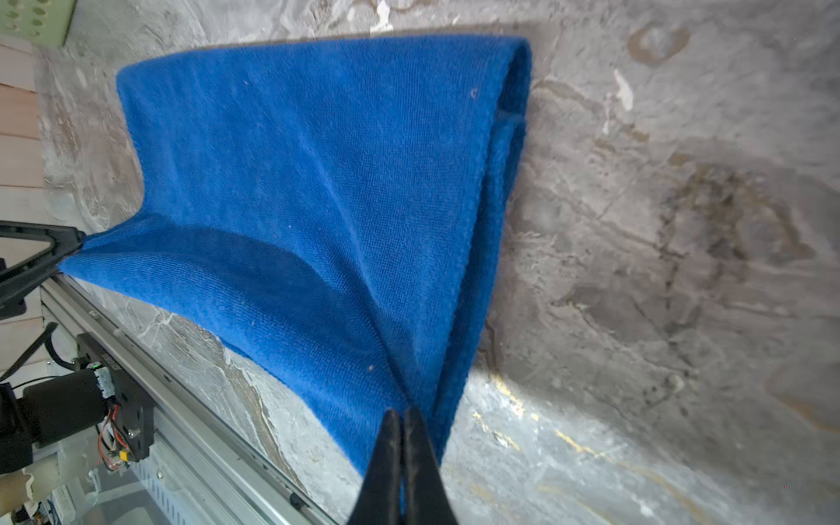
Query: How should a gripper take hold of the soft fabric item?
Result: Pinch it gently by an edge.
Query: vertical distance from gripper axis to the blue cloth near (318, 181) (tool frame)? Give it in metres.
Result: up: 0.053 m
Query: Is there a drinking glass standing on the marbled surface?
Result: No, there is no drinking glass on the marbled surface.
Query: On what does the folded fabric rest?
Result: On a grey marbled surface.
